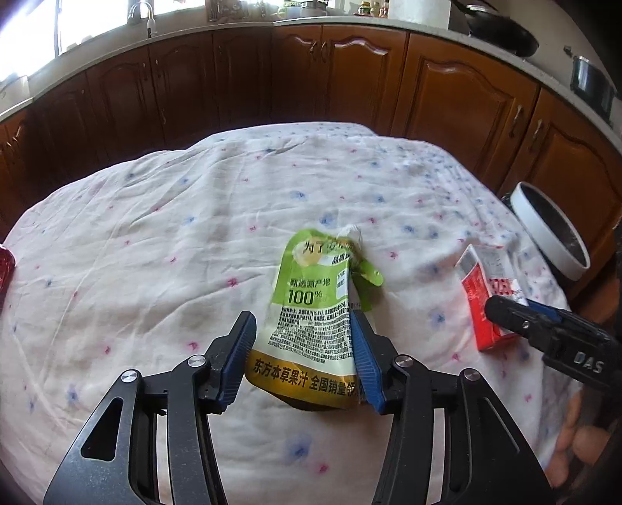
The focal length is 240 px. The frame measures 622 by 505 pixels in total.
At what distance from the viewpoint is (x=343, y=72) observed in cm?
78.9

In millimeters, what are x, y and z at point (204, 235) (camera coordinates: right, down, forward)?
(-80, -17, 192)

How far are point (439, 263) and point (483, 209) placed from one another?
150 millimetres

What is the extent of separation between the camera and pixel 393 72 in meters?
0.62

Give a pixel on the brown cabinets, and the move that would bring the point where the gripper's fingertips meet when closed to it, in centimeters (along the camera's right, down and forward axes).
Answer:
(459, 90), offset (47.9, -53.0, 33.8)

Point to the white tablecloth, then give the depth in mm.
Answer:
(162,249), 182 mm

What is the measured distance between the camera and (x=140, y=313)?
0.14 metres

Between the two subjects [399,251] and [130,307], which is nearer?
[130,307]

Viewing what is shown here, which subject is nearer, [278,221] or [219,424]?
[219,424]

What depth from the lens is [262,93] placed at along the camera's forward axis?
1237 millimetres

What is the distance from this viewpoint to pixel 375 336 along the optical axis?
9.3 cm

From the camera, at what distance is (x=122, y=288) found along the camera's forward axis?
0.509 feet

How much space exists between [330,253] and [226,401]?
0.09 m

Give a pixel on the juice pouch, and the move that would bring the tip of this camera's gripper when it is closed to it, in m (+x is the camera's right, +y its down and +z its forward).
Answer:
[311,310], offset (0.006, -0.009, -0.019)

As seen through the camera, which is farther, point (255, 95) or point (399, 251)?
point (255, 95)

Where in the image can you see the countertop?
[350, 23]

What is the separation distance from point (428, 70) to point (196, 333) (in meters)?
0.88

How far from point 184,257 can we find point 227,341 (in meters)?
0.11

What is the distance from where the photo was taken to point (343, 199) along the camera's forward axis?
0.23m

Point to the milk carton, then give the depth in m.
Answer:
(482, 306), 0.140 m

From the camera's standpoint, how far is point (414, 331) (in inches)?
5.75

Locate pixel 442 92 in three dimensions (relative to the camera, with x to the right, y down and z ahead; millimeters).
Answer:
(448, -510, 522)
